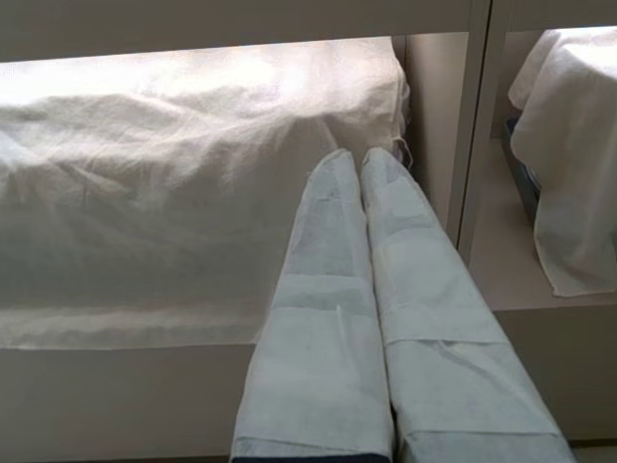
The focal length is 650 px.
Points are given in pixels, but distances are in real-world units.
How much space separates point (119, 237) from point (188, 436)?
0.395 meters

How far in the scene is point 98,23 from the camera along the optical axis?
517 millimetres

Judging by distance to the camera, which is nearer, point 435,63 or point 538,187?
point 435,63

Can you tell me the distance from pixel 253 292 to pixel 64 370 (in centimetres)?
29.6

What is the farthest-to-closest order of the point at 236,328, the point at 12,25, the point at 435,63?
the point at 236,328, the point at 435,63, the point at 12,25

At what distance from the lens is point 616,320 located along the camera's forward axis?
836 millimetres

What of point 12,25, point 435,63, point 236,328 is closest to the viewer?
point 12,25

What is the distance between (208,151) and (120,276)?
0.676 ft

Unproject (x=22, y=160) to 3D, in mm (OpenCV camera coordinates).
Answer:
(-355, -88, 794)

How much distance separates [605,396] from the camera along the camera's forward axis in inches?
38.32

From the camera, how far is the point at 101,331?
82.5 cm

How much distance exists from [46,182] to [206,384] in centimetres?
35.5

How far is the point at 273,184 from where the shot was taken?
77.3 centimetres

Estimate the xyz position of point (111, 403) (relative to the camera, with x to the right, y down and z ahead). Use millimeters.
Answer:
(-288, 252, 953)

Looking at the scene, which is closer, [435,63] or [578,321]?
[435,63]

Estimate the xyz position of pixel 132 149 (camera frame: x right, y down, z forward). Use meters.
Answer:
(-0.216, -0.101, 0.791)

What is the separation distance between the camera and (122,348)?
83.3cm

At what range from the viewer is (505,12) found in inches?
20.65

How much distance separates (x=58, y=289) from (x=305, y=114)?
15.75 inches

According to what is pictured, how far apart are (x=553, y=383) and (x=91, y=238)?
680mm

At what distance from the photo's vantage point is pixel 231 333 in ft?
2.701

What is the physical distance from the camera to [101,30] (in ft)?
1.714
